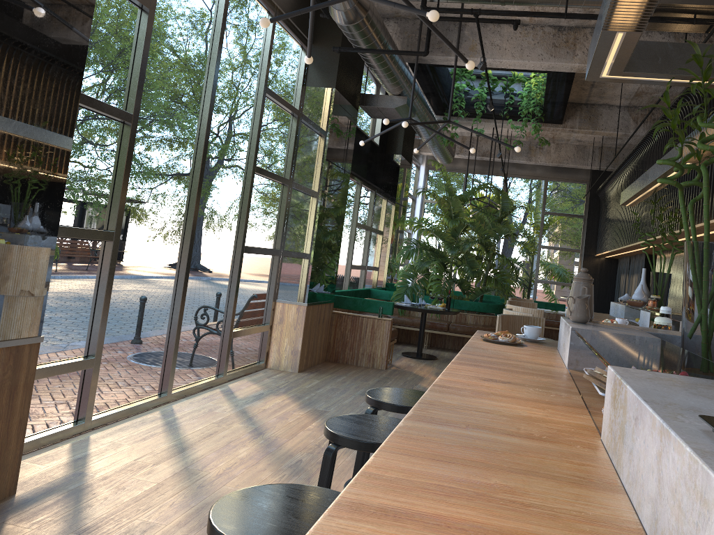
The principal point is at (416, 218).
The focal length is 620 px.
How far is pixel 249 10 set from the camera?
5868 mm

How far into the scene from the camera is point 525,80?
10243 millimetres

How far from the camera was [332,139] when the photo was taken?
23.8 ft

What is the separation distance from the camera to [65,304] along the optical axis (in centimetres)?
388

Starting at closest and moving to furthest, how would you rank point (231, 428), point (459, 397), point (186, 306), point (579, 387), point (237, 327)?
point (459, 397)
point (579, 387)
point (231, 428)
point (186, 306)
point (237, 327)

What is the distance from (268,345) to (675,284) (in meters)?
5.62

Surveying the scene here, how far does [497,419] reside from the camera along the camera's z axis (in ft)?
4.40

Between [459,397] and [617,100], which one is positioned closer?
[459,397]

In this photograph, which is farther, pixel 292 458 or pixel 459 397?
pixel 292 458

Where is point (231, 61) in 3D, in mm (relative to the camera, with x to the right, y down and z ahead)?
(-1680, -1420, 5616)

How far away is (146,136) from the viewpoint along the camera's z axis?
14.8 feet

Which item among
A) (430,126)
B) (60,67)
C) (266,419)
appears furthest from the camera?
(430,126)

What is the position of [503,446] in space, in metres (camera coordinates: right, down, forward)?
(0.16, 0.42, 1.13)

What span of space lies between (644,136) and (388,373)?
4748 millimetres

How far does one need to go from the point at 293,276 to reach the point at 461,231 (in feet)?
15.5

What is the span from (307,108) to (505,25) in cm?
264

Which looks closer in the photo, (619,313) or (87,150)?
(87,150)

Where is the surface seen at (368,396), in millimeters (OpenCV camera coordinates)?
(-230, 867, 3012)

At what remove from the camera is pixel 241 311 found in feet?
20.9

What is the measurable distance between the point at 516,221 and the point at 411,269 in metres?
4.71

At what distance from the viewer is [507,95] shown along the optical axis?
10.5 m

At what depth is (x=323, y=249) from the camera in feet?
24.2

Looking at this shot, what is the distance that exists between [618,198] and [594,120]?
1.83 metres
